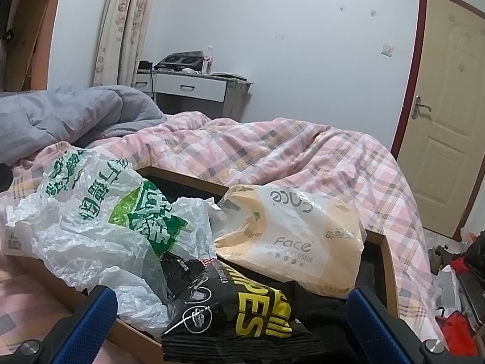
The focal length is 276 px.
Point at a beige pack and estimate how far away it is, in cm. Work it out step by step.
Position in the image: (299, 241)
Edge pixels: (275, 279), (295, 188)
Size in pixels = sqrt((295 - 275)^2 + (279 - 188)^2) = 93 px
Physical size: about 7.8 cm
Distance from the camera = focal length * physical size / size in pixels = 276 * 7.8 / 93 = 23.1 cm
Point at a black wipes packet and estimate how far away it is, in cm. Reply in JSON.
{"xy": [236, 326], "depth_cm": 10.4}
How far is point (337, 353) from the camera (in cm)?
11.8
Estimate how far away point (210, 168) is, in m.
0.43
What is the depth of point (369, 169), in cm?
57.8
